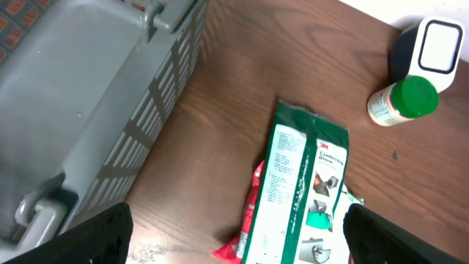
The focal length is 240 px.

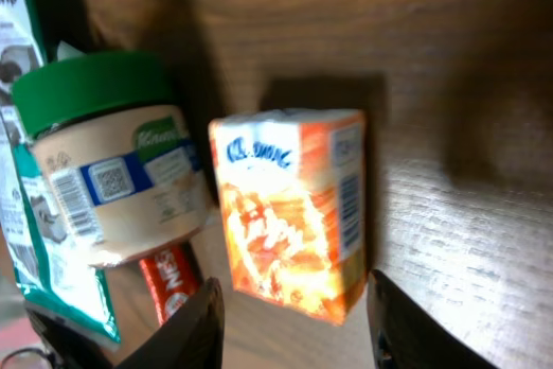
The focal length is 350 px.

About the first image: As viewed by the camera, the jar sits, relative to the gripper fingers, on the right.
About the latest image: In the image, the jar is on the left.
